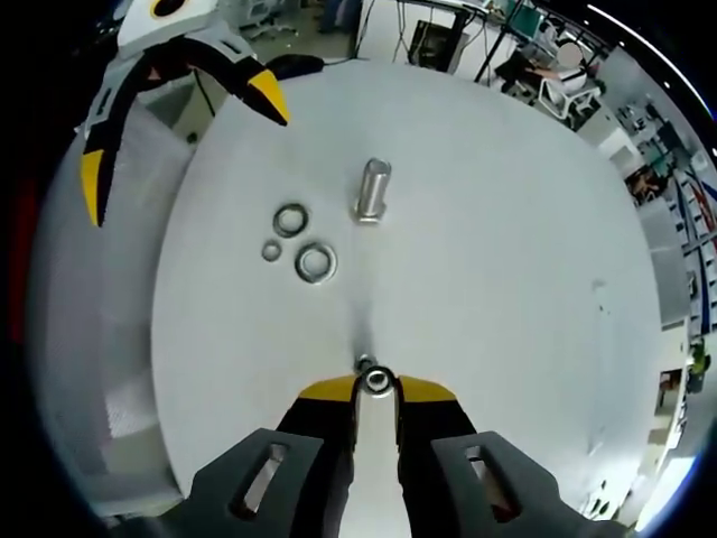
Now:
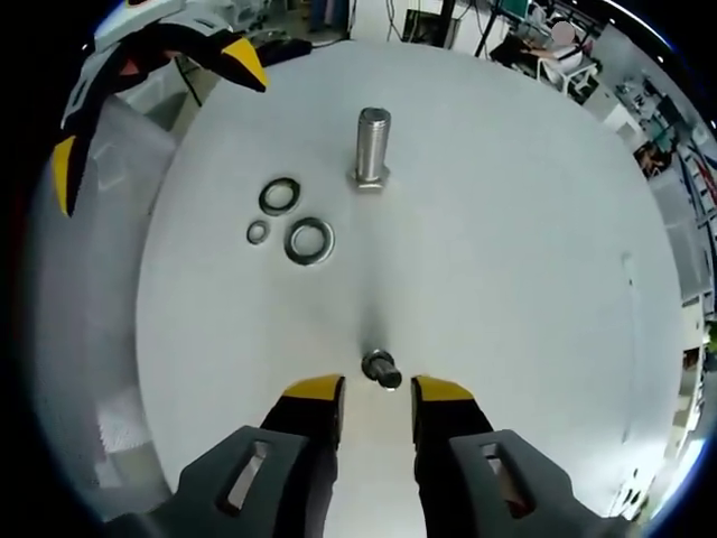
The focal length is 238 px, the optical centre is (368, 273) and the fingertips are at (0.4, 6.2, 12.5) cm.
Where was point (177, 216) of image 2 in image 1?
[194, 227]
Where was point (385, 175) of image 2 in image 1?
[383, 210]
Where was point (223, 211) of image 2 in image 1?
[239, 228]
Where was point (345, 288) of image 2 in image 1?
[343, 305]
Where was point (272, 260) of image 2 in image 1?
[283, 277]
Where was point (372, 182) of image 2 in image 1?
[371, 216]
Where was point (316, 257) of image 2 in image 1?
[321, 276]
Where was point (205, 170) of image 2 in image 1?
[221, 186]
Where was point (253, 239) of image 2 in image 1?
[267, 257]
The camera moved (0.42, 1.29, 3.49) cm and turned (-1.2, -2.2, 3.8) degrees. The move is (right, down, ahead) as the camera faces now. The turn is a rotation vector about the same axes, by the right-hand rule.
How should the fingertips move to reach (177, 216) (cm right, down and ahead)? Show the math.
Match in image 1: (194, 227)
Lens distortion: too large to triangulate
Estimated depth ≈ 16.4 cm
Right of the camera ≈ -17.8 cm
Down from the camera ≈ -5.3 cm
From the fingertips = (right, down, depth) - fingertips = (-17.8, -5.3, 16.4) - (0.4, 6.2, 12.5) = (-18.2, -11.5, 3.9) cm
Between the fingers? no
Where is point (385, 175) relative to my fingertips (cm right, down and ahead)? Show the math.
Match in image 1: (383, 210)
Lens distortion: too large to triangulate
Estimated depth ≈ 17.0 cm
Right of the camera ≈ 1.3 cm
Down from the camera ≈ -7.5 cm
From the fingertips = (right, down, depth) - fingertips = (1.3, -7.5, 17.0) - (0.4, 6.2, 12.5) = (0.9, -13.7, 4.5) cm
Between the fingers? no
